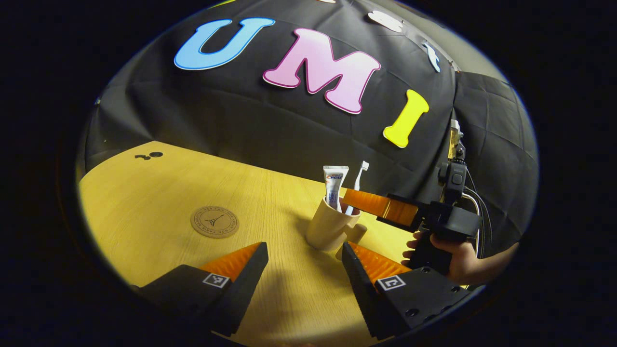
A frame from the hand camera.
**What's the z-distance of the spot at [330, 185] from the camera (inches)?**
10.5 in

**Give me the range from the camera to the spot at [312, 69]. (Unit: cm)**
37.0 cm

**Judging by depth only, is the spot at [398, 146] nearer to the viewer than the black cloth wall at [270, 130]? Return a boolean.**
False

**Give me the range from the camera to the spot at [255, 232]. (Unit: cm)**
24.9 cm

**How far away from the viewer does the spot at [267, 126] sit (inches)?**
18.1 in

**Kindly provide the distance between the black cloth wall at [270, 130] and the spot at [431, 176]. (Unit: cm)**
89.0 cm

